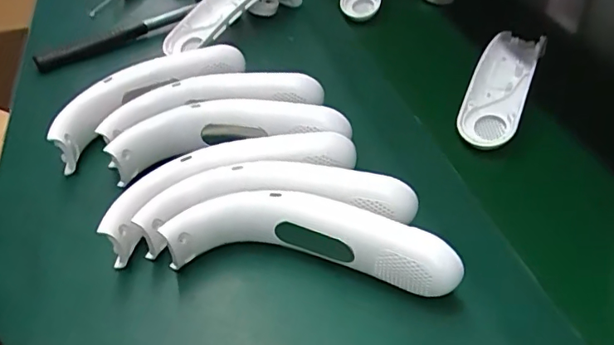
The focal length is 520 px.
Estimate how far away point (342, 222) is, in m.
0.339
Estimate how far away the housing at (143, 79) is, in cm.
49.3
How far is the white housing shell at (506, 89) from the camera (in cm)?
52.7
